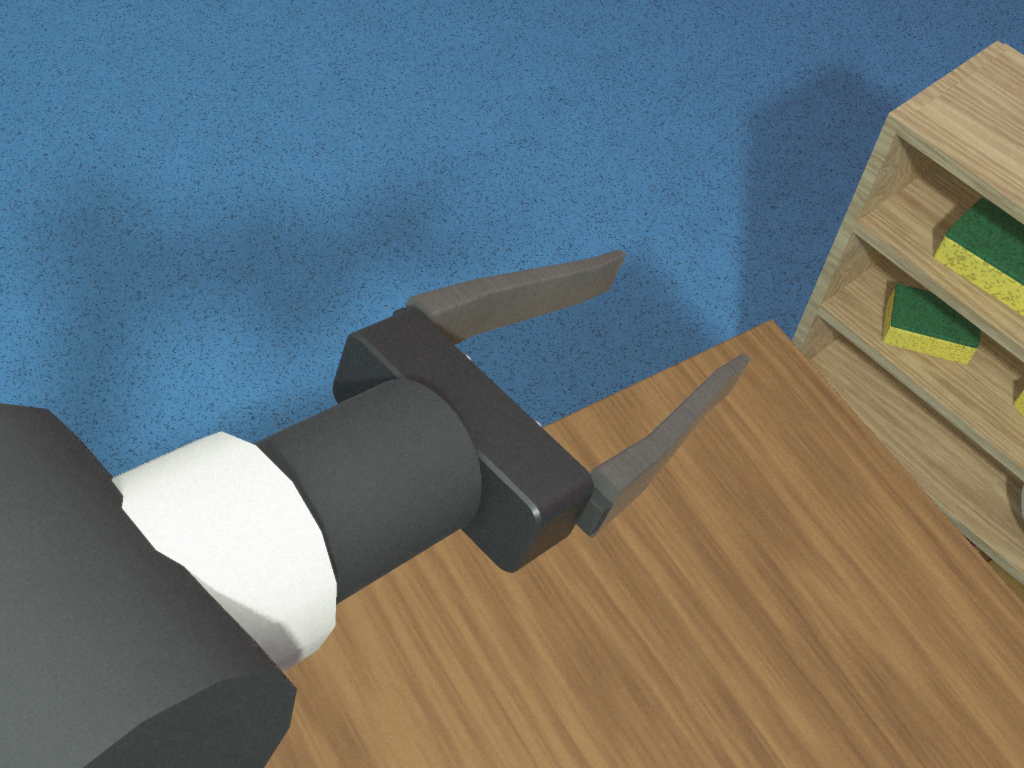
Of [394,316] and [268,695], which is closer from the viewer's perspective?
[268,695]

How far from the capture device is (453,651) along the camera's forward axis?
0.744 metres

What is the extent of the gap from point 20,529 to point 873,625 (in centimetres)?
61.9

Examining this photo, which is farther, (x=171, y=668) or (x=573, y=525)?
(x=573, y=525)

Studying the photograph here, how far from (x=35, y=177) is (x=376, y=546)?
1811mm

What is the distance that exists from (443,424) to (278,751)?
0.409 metres

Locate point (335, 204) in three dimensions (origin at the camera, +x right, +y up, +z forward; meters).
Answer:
(-0.288, 0.292, 1.965)

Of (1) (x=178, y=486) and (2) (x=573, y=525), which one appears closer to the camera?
(1) (x=178, y=486)

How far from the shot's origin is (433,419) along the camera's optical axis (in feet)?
1.192

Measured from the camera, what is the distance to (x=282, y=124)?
6.769 ft

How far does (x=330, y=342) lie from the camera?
70.99 inches

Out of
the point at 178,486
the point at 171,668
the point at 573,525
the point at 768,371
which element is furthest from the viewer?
the point at 768,371

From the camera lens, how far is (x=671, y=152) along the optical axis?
6.854ft

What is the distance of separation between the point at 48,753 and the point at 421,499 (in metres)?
0.135

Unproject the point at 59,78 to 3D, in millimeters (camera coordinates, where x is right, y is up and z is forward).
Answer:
(-785, 530, 2091)

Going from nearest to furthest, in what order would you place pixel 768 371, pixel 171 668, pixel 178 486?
pixel 171 668 → pixel 178 486 → pixel 768 371

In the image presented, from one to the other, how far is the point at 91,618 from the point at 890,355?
3.854 ft

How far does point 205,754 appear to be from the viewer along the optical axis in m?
0.282

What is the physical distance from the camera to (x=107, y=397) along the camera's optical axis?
5.642 ft

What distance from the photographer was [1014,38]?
7.672 feet

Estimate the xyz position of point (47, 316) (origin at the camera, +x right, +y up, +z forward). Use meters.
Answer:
(-0.691, 0.100, 1.795)

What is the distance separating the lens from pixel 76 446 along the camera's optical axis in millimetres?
309

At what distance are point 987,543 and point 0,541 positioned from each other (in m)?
1.266
